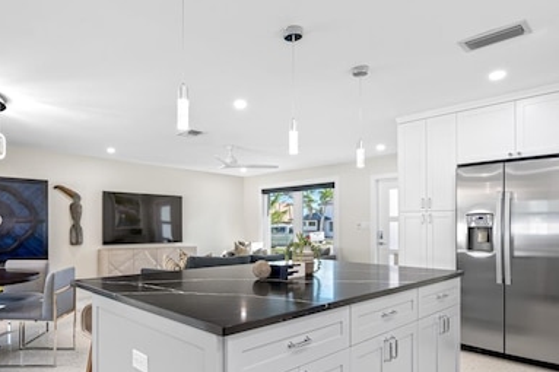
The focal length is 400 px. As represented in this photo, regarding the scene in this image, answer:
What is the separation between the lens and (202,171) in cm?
853

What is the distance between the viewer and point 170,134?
5305 millimetres

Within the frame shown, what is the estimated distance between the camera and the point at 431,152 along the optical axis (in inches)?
177

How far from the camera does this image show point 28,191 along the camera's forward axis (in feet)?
18.0

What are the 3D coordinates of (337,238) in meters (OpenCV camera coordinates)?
(1.08, 1.06, 7.92)

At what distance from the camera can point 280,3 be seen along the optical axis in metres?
2.38

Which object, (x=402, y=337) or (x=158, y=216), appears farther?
(x=158, y=216)

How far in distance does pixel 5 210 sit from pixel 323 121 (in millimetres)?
4563

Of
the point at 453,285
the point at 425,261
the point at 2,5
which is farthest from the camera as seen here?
the point at 425,261

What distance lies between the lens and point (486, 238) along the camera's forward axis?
4.00m

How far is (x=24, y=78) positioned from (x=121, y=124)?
1551mm

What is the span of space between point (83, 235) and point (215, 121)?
3.42m

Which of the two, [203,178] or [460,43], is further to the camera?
[203,178]

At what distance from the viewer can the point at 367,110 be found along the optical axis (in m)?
4.50

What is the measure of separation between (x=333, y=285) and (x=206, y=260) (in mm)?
2874

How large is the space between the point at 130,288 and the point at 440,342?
6.35ft

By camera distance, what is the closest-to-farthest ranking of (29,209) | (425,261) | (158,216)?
(425,261)
(29,209)
(158,216)

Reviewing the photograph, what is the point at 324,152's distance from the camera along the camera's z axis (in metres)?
6.77

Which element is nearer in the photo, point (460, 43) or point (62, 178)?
point (460, 43)

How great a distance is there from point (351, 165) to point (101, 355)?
21.5 feet

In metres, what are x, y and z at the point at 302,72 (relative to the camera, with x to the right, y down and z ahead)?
(0.16, -0.89, 3.37)

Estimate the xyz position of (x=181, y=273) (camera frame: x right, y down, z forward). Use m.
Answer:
(-0.66, 0.59, 2.53)

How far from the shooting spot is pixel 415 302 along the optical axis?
2.32 m
